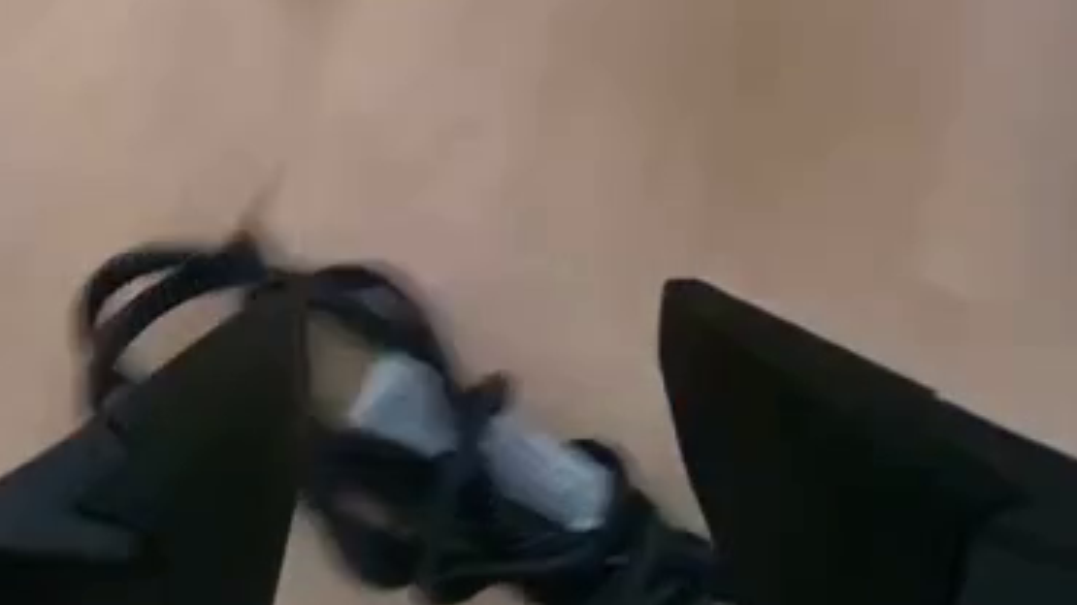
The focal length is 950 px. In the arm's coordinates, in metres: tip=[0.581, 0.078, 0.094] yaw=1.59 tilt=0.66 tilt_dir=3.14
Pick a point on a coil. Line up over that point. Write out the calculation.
Coil: pixel (452, 469)
Where the gripper would land: (450, 387)
Offset right in the image ≈ 0.000 m
Offset up in the image ≈ -0.015 m
Image right, in the arm's axes = (cos(yaw), sin(yaw)) = (cos(1.59), sin(1.59)) = (-0.019, 1.000)
Image up, in the arm's axes = (-sin(yaw), cos(yaw)) = (-1.000, -0.019)
Move = offset right × image right + offset up × image up = 0.000 × (-0.019, 1.000) + (-0.015) × (-1.000, -0.019) = (0.015, 0.000) m
Target = tip + move = (0.581, 0.078) + (0.015, 0.000) = (0.596, 0.078) m
Length of the move = √(0.015² + 0.000²) = 0.015 m
Lined up before moving (within 0.02 m)? 0.015 < 0.02, so yes
